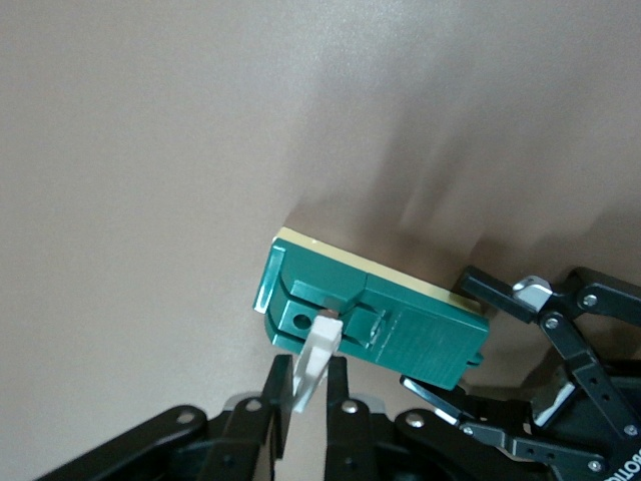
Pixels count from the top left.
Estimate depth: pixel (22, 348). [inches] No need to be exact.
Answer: 11 inches
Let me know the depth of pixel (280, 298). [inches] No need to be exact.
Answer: 7 inches
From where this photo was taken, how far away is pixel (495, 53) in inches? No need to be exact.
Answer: 7 inches
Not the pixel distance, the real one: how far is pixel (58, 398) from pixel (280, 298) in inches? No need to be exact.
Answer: 9 inches
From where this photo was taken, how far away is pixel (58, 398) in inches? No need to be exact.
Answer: 12 inches
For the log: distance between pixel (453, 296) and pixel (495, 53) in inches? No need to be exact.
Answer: 5 inches
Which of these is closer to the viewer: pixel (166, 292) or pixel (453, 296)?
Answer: Pixel (453, 296)
